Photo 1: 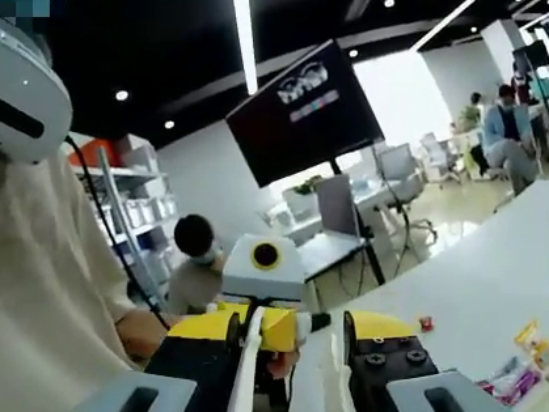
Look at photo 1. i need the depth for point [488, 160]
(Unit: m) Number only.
1.96

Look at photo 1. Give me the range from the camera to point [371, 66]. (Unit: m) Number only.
4.53

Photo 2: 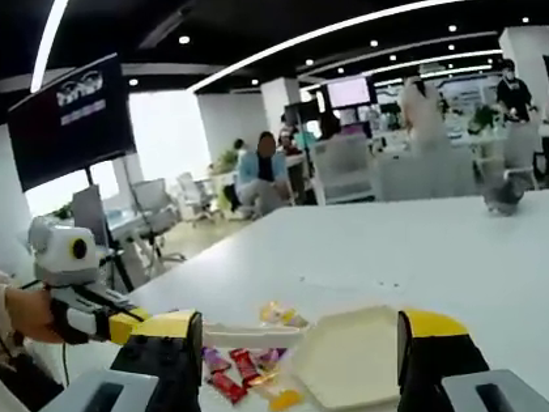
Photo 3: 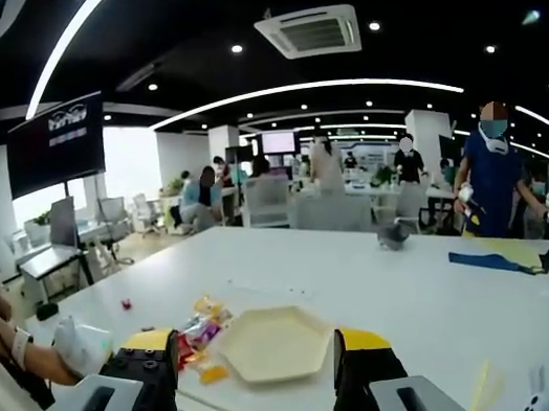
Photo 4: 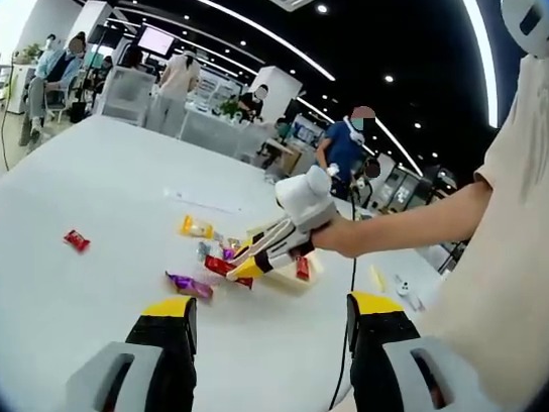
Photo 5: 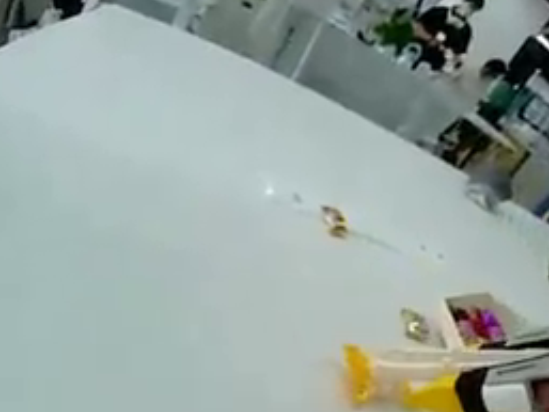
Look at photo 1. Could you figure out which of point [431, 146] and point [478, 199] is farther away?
point [431, 146]

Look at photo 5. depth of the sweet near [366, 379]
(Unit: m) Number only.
0.31

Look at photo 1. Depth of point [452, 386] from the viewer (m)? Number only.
0.05

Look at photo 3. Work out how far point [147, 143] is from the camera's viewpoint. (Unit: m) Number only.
4.84

